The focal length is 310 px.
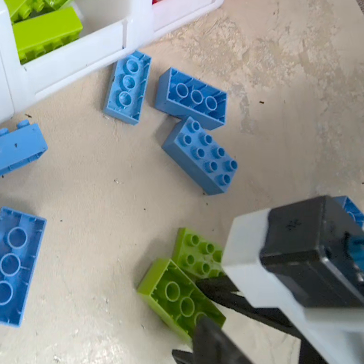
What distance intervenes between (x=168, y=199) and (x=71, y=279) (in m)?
0.107

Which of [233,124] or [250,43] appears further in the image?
[250,43]

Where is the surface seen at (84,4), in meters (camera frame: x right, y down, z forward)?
(-0.083, -0.146, 0.253)

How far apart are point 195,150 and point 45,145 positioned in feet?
0.444

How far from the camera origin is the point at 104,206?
0.820 ft

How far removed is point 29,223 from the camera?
0.195 m

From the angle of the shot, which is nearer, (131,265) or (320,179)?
(131,265)

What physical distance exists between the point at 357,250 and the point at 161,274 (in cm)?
12.9

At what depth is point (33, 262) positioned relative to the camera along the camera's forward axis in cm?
18.8

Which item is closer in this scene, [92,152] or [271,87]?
[92,152]

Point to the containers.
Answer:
(69, 67)

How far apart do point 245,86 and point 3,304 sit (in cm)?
31.3

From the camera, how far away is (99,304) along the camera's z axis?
0.774 feet

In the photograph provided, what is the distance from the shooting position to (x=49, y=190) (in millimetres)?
223

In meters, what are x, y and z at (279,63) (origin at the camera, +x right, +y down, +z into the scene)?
(0.108, -0.133, 0.417)

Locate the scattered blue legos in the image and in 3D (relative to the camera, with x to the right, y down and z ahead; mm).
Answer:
(8, 266), at (-110, 52, 184)

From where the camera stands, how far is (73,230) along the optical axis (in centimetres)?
23.1

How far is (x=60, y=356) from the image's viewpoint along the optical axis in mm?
213

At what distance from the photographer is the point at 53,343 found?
211 mm
